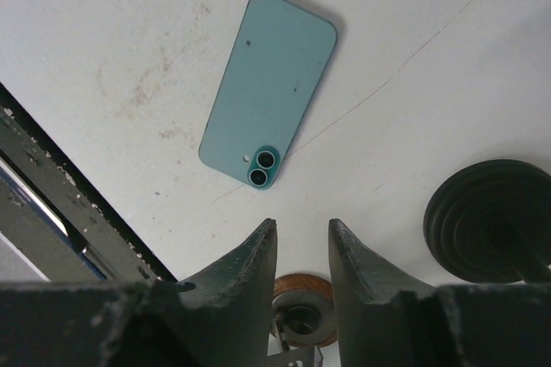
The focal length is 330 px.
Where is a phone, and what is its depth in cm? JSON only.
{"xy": [285, 42], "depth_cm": 24.7}
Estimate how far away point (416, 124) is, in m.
0.26
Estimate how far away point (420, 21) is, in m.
0.23
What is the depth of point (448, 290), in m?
0.03
